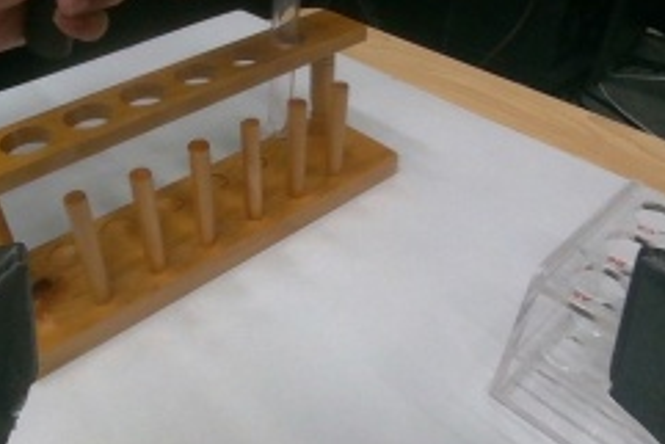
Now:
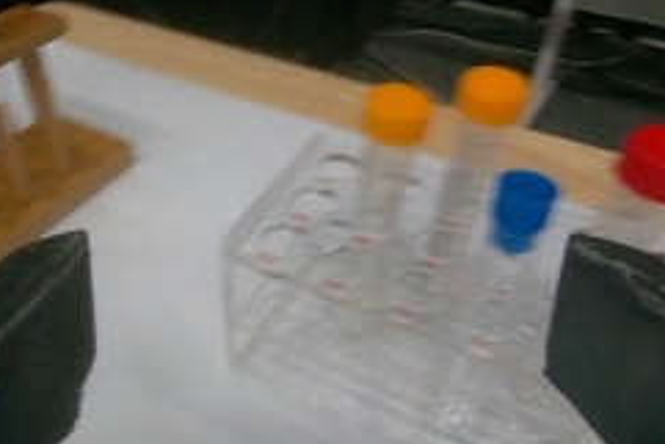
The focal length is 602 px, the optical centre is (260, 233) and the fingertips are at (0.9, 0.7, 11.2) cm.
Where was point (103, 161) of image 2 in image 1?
[371, 166]
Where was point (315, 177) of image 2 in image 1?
[632, 223]
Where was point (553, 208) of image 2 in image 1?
out of view
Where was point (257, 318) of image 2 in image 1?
[536, 352]
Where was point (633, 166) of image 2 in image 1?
out of view
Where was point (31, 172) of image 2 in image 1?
[308, 166]
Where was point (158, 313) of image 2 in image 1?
[417, 323]
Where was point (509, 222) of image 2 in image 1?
out of view
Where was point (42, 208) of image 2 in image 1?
[311, 202]
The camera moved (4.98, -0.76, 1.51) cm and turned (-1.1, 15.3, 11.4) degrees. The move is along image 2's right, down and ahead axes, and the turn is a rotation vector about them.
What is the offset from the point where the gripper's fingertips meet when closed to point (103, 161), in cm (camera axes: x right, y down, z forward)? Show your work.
Match in image 1: (371, 166)
Lens distortion: small
Without the rotation = (371, 166) rotated by (1.1, -15.3, -11.4) degrees = (194, 150)
Disparity in x = 194 - 103 = 91 px
Pixels from centre = 194 - 260 = -66 px
Depth = (focal length · move right - pixels from centre · move ahead) / disparity = (602 · 4.98 - (-66) · 1.51) / 91 = (2997.96 - (-99.66)) / 91 = 3097.62 / 91 = 34.0 cm
Right of the camera = (x - centre x) · depth / focal length = (103 - 260) · 34.0 / 602 = -8.9 cm
Down from the camera = (y - centre y) · depth / focal length = (161 - 233) · 34.0 / 602 = -4.1 cm
Offset = (right, down, depth) - fingertips = (-8.9, -4.1, 34.0) - (0.9, 0.7, 11.2) = (-9.8, -4.8, 22.8) cm
Between the fingers? no
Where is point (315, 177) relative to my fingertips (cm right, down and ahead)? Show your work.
Match in image 1: (632, 223)
Lens distortion: small
Without the rotation = (632, 223) rotated by (1.1, -15.3, -11.4) degrees = (430, 163)
Disparity in x = 430 - 315 = 115 px
Pixels from centre = 430 - 260 = 170 px
Depth = (focal length · move right - pixels from centre · move ahead) / disparity = (602 · 4.98 - 170 · 1.51) / 115 = (2997.96 - 256.7) / 115 = 2741.26 / 115 = 23.8 cm
Right of the camera = (x - centre x) · depth / focal length = (315 - 260) · 23.8 / 602 = 2.2 cm
Down from the camera = (y - centre y) · depth / focal length = (177 - 233) · 23.8 / 602 = -2.2 cm
Offset = (right, down, depth) - fingertips = (2.2, -2.2, 23.8) - (0.9, 0.7, 11.2) = (1.3, -2.9, 12.6) cm
Between the fingers? no
